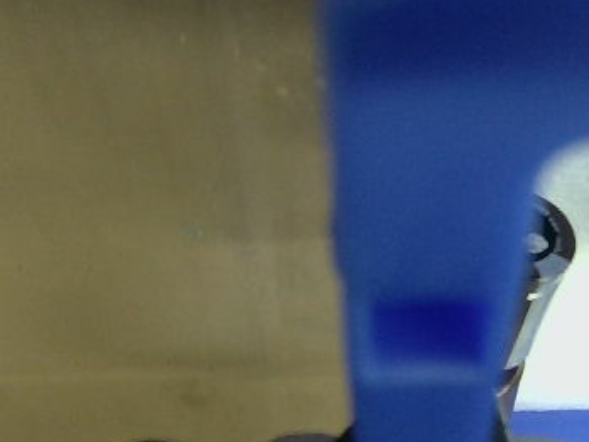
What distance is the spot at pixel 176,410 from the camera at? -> About 43.6 centimetres.
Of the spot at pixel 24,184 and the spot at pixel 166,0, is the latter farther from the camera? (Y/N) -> N.
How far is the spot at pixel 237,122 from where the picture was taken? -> About 28.4 centimetres.
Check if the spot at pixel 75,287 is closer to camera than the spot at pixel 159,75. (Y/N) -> N.
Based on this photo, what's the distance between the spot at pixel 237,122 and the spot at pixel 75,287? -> About 12.3 centimetres.
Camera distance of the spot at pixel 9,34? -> About 25.7 centimetres.
